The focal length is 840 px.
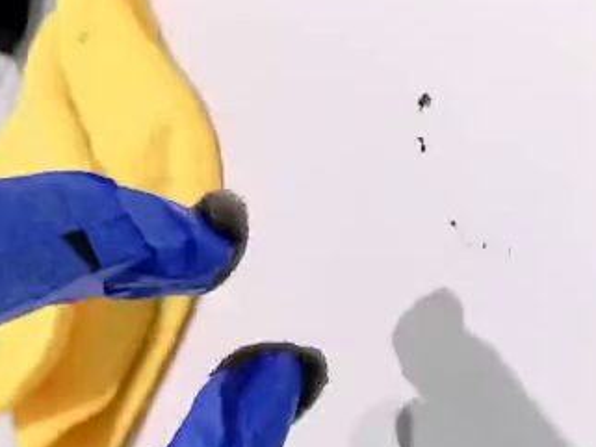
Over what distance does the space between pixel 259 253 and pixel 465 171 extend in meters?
0.072

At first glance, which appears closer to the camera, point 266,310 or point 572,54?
point 572,54

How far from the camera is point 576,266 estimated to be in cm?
12.1

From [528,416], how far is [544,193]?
0.113 feet

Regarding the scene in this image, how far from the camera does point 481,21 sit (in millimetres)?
144

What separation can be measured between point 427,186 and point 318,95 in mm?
47

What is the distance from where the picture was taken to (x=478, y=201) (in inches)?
5.50

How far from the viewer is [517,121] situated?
0.134 metres

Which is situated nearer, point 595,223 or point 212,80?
point 595,223

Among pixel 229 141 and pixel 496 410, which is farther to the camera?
pixel 229 141

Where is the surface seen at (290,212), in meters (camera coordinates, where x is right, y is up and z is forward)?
(-0.002, 0.003, 0.192)

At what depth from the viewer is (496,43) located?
140 mm

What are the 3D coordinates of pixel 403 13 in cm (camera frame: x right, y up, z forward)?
(2.1, 4.0, 16.4)

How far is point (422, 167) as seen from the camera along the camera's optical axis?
6.04 inches

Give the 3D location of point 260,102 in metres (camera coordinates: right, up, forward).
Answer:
(-0.009, 0.030, 0.213)

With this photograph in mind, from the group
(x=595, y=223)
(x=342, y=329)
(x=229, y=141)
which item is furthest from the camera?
(x=229, y=141)

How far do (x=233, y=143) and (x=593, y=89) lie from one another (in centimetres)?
11.8

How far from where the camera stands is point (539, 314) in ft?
0.411

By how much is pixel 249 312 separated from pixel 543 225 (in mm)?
94

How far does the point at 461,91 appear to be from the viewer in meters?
0.147

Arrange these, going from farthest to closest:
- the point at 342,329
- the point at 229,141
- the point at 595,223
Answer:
the point at 229,141 > the point at 342,329 > the point at 595,223

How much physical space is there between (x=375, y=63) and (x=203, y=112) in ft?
0.294

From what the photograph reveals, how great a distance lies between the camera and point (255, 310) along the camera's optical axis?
0.201m
